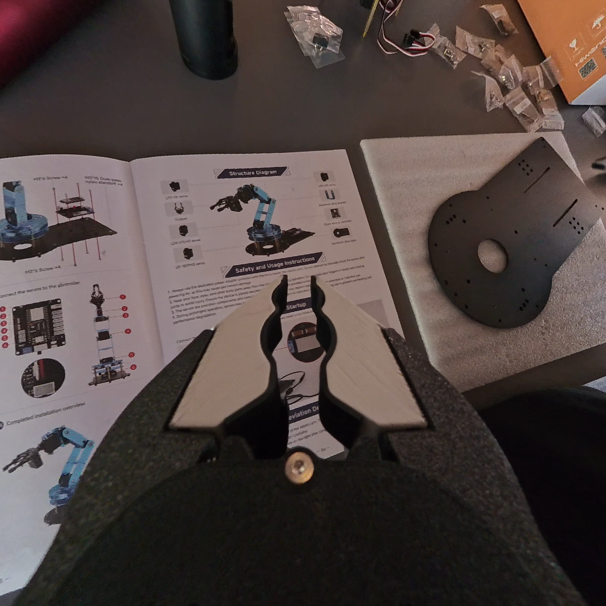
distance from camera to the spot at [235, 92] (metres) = 0.262
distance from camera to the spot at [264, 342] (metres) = 0.089
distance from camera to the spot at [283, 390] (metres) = 0.212
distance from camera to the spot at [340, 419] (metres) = 0.071
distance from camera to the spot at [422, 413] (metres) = 0.066
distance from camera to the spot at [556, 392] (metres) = 0.259
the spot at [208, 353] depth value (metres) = 0.084
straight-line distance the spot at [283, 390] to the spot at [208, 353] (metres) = 0.140
